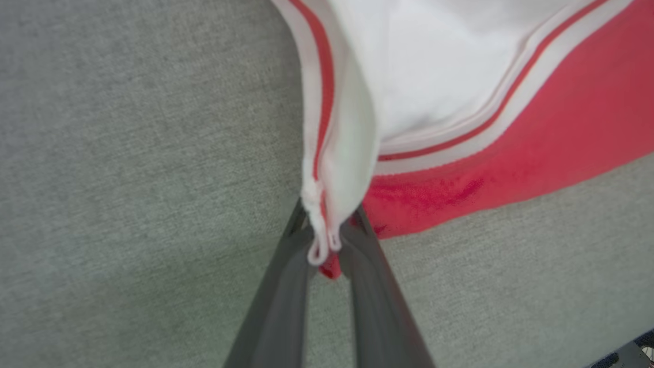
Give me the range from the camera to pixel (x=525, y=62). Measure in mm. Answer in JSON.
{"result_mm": 103}
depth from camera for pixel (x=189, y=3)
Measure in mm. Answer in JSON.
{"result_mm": 88}
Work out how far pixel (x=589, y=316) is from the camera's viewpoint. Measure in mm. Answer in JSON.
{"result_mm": 148}
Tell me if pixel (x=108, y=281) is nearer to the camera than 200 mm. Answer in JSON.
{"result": true}
